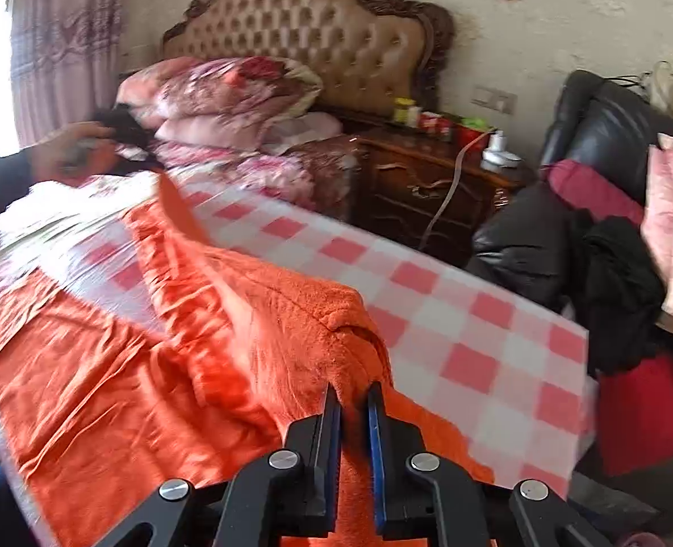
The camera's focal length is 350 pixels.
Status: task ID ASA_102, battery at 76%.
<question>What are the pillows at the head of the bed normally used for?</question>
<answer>Resting your head while sleeping</answer>
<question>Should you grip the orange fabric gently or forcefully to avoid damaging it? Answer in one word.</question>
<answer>Gently</answer>
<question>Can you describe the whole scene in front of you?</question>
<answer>I am in a bedroom, with my gripper over a bright orange piece of fabric on a checked surface. A hand reaches in from the left, near the far end of the fabric. Behind it are a bed with a tufted headboard, a dark wooden nightstand and a black seat.</answer>
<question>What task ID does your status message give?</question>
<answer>ASA_102</answer>
<question>What's the camera's distance to the tufted headboard seen at (327, 44)? Answer in a sentence.</question>
<answer>It's roughly 1.364 m from the lens.</answer>
